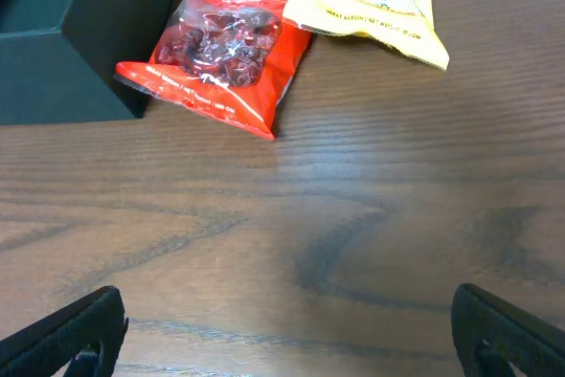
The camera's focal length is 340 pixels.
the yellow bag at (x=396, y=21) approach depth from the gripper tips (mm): 163
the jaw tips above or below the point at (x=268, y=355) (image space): above
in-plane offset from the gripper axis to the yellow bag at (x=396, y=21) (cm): 7.0 to the right, 7.8 up
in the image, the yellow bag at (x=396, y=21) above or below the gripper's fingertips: above
